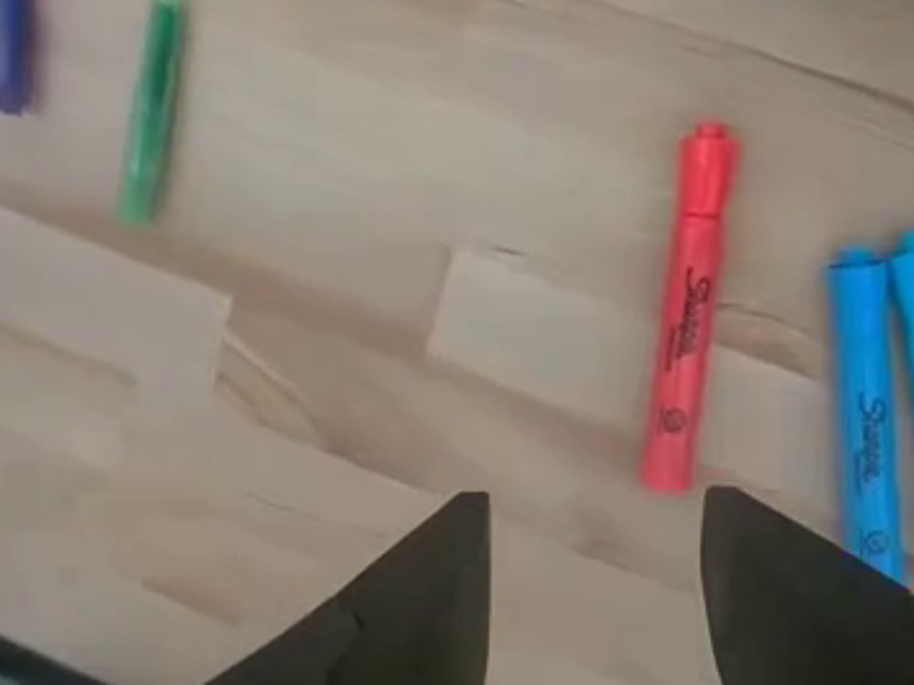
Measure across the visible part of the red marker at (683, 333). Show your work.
Physical size ≈ 12.1 cm
Edges: (661, 491), (713, 122)
Size in pixels = sqrt((713 - 661)^2 + (491 - 122)^2) = 373 px
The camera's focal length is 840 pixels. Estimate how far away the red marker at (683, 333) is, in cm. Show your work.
Distance from the camera = focal length * physical size / size in pixels = 840 * 12.1 / 373 = 27.2 cm
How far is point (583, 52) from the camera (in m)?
0.274
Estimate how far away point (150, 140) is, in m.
0.310
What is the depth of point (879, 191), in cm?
26.5
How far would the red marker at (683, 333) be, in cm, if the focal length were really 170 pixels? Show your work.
Distance from the camera = focal length * physical size / size in pixels = 170 * 12.1 / 373 = 5.5 cm
